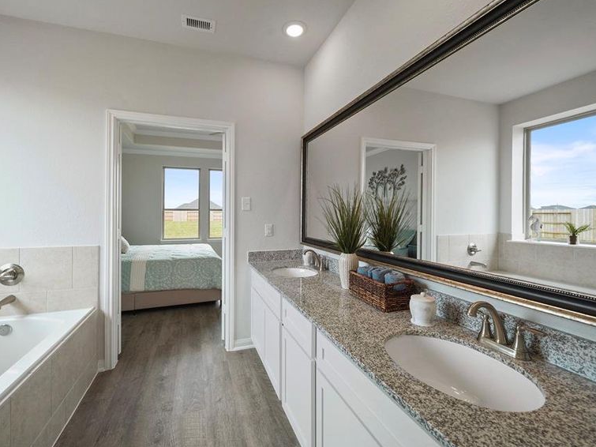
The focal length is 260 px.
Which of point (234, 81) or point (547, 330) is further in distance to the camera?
point (234, 81)

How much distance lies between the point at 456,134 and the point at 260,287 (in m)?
1.63

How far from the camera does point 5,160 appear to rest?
178 centimetres

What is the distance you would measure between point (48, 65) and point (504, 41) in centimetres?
286

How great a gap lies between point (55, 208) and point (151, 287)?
5.06 feet

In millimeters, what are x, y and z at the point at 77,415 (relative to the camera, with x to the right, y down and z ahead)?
(-1410, 1219, 1600)

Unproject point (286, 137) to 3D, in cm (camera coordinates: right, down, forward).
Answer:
(-13, -84, 258)

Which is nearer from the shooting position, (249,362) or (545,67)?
(545,67)

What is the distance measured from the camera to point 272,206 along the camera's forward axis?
2.55 m

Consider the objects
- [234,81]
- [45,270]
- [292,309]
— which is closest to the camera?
[292,309]

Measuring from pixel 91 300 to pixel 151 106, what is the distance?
5.50 ft

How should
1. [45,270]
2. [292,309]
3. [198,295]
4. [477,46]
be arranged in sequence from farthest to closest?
[198,295] → [45,270] → [292,309] → [477,46]

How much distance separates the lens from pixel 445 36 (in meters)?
1.18

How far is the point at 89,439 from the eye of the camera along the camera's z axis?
4.70ft

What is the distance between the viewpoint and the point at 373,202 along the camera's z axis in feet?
5.58

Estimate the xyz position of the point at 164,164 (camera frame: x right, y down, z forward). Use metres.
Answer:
(-2.90, -1.27, 5.44)

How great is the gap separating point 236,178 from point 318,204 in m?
0.79

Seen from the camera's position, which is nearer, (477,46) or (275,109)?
(477,46)

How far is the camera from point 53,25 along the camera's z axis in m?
1.87

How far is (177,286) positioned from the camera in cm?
328

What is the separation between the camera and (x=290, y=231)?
263 centimetres

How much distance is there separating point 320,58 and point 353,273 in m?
1.87

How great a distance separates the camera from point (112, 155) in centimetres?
203
